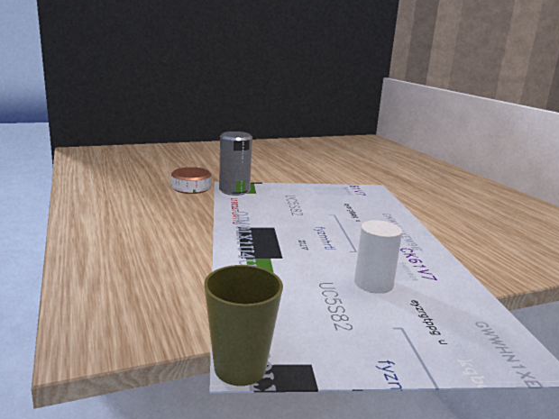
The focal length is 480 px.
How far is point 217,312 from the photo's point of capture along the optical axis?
447 mm

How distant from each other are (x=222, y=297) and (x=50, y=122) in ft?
3.157

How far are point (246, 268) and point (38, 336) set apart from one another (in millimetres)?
251

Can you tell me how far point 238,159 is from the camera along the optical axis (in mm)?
958

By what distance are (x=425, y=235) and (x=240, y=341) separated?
19.95 inches

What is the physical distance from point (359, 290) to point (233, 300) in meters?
0.225

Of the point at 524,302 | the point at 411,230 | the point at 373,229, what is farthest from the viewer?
the point at 411,230

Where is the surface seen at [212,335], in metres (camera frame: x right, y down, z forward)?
(-0.066, 0.123, 0.471)

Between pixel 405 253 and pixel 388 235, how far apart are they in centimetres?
16.6

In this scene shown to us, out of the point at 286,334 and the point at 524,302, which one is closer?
the point at 286,334

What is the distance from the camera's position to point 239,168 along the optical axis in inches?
38.05

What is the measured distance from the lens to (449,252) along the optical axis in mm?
803

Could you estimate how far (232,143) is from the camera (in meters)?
0.946

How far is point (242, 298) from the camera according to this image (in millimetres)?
513

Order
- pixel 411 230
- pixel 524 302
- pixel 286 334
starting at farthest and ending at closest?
pixel 411 230 → pixel 524 302 → pixel 286 334

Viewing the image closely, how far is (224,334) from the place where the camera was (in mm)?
455

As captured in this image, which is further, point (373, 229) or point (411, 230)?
point (411, 230)

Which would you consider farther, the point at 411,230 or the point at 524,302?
the point at 411,230

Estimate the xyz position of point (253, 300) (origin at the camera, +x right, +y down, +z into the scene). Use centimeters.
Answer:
(-2.7, 9.6, 51.1)

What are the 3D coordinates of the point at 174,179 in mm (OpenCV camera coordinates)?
(-218, -62, 986)

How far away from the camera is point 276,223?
86.6 cm

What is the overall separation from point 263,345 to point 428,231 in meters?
0.508

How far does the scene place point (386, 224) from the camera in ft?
2.205
